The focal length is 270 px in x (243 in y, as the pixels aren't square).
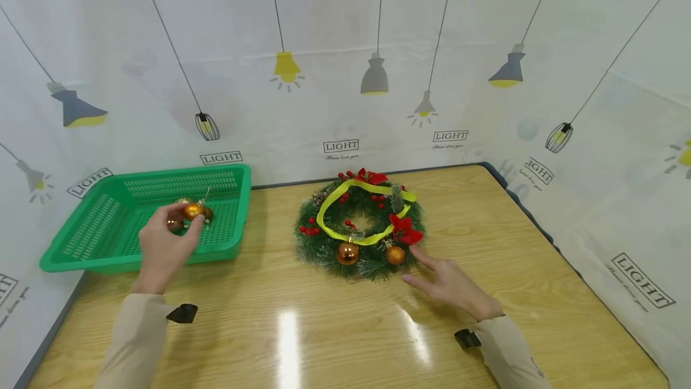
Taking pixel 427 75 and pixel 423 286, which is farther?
pixel 427 75

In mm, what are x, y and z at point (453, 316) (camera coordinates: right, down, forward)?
(200, 248, 498)

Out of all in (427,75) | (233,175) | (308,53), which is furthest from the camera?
(233,175)

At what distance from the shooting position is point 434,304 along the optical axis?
1.686 feet

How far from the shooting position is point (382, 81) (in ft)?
1.97

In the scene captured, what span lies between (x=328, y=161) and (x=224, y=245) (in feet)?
1.14

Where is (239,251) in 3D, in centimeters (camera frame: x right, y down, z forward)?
(-23.3, 13.9, 59.9)

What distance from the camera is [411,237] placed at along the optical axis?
550 mm

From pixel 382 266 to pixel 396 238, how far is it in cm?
6.7

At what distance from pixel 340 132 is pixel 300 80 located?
165 millimetres

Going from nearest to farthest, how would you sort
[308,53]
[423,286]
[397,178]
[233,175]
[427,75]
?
1. [423,286]
2. [308,53]
3. [427,75]
4. [233,175]
5. [397,178]

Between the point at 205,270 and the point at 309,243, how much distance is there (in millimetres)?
233

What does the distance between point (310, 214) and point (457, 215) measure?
0.35 m

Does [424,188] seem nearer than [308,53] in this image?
No

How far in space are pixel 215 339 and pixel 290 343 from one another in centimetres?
12.9

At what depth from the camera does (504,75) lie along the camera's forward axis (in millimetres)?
598

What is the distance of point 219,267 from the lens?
57.3 centimetres

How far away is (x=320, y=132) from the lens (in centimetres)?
66.0

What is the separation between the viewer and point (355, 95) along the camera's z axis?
2.013 feet

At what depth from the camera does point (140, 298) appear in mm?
350

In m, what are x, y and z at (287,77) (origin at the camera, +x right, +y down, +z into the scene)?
(-0.117, -0.266, 0.554)

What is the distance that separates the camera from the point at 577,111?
507 mm

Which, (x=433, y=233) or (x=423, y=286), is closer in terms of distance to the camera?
(x=423, y=286)
